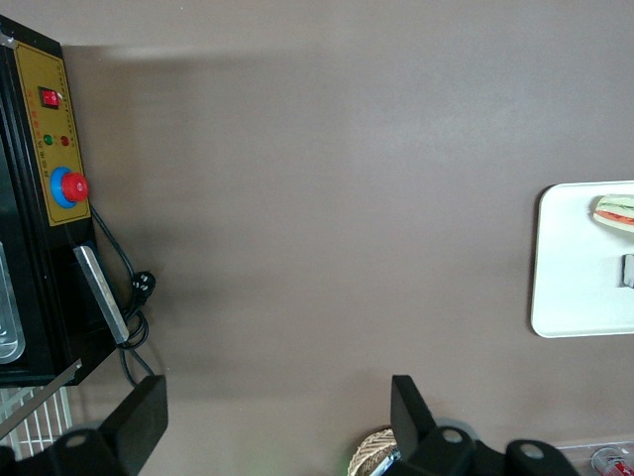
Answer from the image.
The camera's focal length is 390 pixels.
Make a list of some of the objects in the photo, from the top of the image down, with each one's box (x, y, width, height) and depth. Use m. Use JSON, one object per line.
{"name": "white tray", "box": [531, 181, 103, 157], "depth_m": 0.621}
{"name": "white wire rack", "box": [0, 387, 72, 73], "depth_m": 0.641}
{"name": "wicker basket", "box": [348, 428, 51, 48], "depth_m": 0.640}

